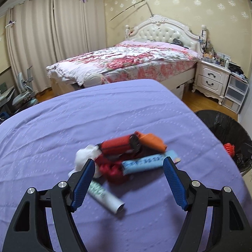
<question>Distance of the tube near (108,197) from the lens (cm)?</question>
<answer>around 11.6cm</answer>
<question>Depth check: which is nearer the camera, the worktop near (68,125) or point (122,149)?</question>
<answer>point (122,149)</answer>
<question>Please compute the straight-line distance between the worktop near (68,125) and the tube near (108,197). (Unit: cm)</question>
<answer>around 18.4cm</answer>
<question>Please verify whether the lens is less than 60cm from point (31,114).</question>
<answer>yes</answer>
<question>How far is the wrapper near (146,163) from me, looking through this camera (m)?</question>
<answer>around 0.139m</answer>
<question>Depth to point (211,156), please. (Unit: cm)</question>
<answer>around 15.2cm</answer>
